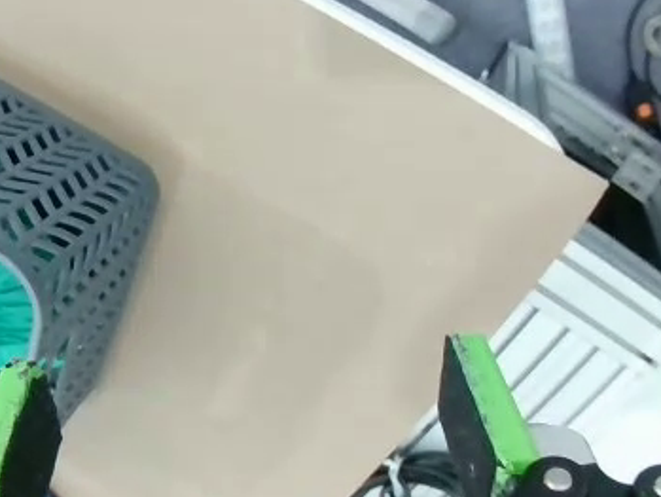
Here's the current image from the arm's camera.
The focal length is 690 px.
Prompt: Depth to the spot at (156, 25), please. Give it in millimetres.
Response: 324 millimetres

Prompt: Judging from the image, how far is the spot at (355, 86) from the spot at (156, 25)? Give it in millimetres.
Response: 105 millimetres

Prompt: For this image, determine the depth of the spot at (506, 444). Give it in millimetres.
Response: 103 millimetres

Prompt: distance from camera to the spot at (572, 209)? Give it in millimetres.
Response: 314 millimetres

